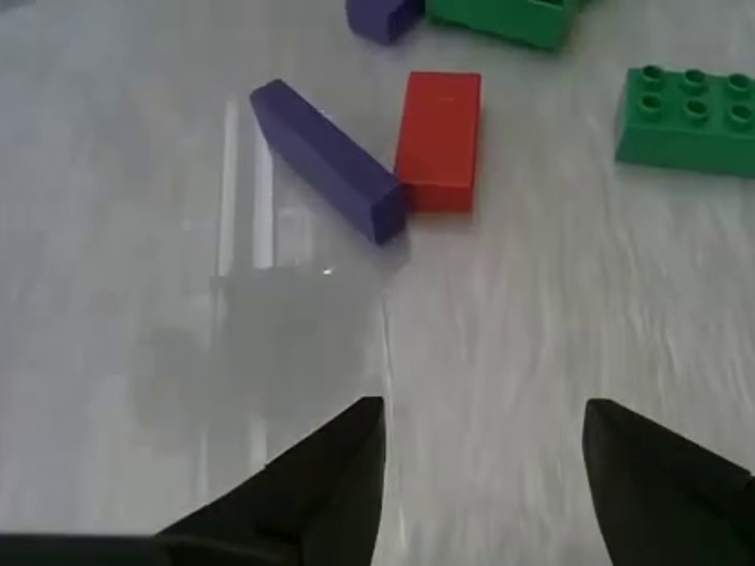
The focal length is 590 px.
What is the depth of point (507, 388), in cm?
19.3
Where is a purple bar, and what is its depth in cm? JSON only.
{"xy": [327, 159], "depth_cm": 21.3}
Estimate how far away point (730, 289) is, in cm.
20.6
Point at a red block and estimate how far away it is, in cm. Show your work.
Pixel: (440, 141)
Opposite edges: (398, 139), (477, 144)
Apparent size = √((477 - 398)² + (144 - 139)²) = 79 px
Real size ≈ 3.0 cm
Depth = focal length × real size / apparent size = 590 × 3.0 / 79 = 22.4 cm
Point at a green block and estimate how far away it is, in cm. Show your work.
Pixel: (710, 123)
Opposite edges: (707, 174), (717, 77)
Apparent size = √((717 - 707)² + (174 - 77)²) = 98 px
Real size ≈ 3.7 cm
Depth = focal length × real size / apparent size = 590 × 3.7 / 98 = 22.3 cm
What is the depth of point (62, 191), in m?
0.242
